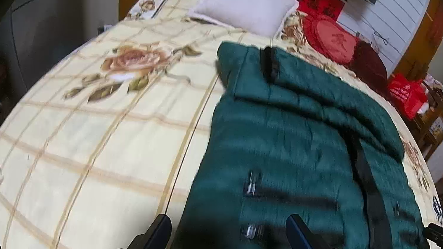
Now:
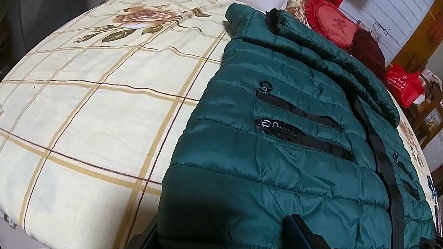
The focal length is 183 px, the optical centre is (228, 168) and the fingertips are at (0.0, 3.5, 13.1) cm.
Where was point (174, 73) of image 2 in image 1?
[159, 156]
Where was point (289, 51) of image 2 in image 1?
[286, 106]
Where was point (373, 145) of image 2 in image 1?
[369, 212]
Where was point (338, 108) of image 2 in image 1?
[337, 176]
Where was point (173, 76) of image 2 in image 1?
[159, 162]
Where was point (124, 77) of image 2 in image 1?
[111, 161]
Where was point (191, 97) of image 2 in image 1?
[178, 189]
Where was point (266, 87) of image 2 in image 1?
[255, 177]
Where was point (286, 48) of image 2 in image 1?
[282, 104]
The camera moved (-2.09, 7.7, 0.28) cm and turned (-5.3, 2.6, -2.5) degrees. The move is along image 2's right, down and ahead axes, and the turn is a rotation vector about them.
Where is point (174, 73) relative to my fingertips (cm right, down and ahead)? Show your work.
Same point in image 1: (159, 156)
Lens distortion: too large to triangulate
Estimated depth: about 19.1 cm
Right of the camera: about -6.5 cm
Down from the camera: about -11.5 cm
From the fingertips = (right, down, depth) - fingertips = (-6.5, -11.5, 19.1) - (0.0, 3.5, 13.1) = (-6.5, -15.0, 6.0) cm
Would closing now pinch that exact spot? no
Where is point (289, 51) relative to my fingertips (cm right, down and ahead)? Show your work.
Same point in image 1: (286, 106)
Lens distortion: too large to triangulate
Estimated depth: about 23.4 cm
Right of the camera: about 9.7 cm
Down from the camera: about -18.7 cm
From the fingertips = (right, down, depth) - fingertips = (9.7, -18.7, 23.4) - (0.0, 3.5, 13.1) = (9.7, -22.2, 10.3) cm
Would closing now pinch that exact spot? no
